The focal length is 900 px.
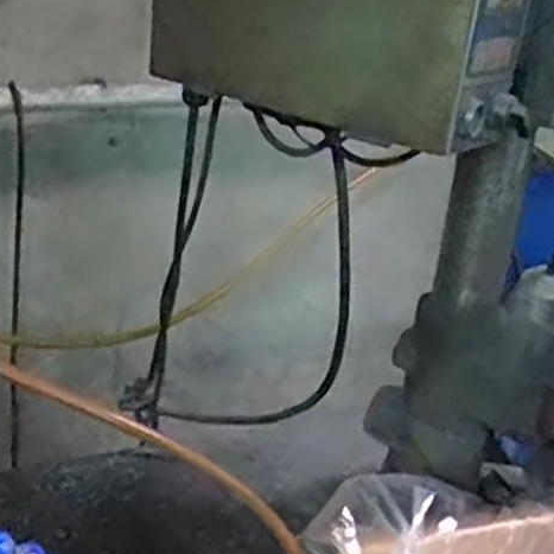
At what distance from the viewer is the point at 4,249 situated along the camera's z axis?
3.836 ft

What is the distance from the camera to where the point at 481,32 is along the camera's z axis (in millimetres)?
649

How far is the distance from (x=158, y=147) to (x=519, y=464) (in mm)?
615

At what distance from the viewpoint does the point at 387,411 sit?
100.8 cm

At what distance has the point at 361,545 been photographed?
72.8cm

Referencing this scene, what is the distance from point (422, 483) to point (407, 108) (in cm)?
32.2

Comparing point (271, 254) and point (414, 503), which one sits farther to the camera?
point (271, 254)

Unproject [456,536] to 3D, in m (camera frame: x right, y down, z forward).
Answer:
(0.151, 0.219, 0.782)

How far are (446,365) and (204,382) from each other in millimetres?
648

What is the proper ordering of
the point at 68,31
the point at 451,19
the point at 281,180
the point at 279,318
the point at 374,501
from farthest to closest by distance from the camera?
the point at 279,318
the point at 281,180
the point at 68,31
the point at 374,501
the point at 451,19

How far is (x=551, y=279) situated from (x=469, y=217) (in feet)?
0.558

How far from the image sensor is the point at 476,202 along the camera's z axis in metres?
0.897

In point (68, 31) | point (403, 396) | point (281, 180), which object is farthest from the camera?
point (281, 180)

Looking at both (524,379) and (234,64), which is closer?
(234,64)

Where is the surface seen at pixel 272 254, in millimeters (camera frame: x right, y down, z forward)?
(-7, -34, 1350)

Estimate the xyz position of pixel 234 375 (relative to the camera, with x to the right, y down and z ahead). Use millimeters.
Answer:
(-72, 163, 1503)

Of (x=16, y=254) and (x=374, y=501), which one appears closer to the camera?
(x=374, y=501)

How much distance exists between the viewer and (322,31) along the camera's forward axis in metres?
0.693

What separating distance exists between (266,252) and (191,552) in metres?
0.489

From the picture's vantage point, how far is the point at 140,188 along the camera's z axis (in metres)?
1.231

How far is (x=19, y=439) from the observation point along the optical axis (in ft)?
4.040

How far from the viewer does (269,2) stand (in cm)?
70.5

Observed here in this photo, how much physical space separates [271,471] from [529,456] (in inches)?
12.76
